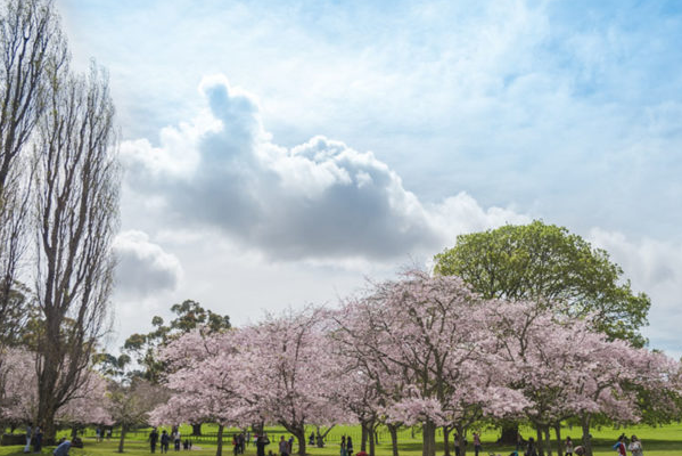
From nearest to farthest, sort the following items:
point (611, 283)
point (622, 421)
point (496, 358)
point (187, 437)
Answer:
point (496, 358)
point (622, 421)
point (611, 283)
point (187, 437)

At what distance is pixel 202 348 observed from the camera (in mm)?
36038

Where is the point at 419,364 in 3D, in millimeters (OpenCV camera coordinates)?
(3441, 5947, 24377)

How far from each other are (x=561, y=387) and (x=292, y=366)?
41.6 ft

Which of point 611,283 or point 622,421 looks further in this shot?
point 611,283

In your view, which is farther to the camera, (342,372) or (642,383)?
(642,383)

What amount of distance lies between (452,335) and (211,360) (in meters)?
12.6

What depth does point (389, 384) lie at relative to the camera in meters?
26.7

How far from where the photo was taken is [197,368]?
30.0m

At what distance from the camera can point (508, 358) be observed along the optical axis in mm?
25700

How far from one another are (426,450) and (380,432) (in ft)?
161

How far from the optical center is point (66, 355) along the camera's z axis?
1351 inches

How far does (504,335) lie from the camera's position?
2697cm

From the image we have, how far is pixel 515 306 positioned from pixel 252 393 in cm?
1302

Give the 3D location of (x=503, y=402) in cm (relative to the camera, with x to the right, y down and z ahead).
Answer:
(622, 668, 2117)

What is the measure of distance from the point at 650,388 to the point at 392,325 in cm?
1608

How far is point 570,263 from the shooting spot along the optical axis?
37.7 m

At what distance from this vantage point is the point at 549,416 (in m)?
25.2

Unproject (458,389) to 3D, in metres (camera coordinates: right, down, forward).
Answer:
(4.92, 6.75, 23.30)

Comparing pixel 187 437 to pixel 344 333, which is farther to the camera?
pixel 187 437

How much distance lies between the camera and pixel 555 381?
24.9 meters

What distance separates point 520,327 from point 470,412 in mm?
5017

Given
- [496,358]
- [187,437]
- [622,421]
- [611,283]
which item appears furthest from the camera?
[187,437]
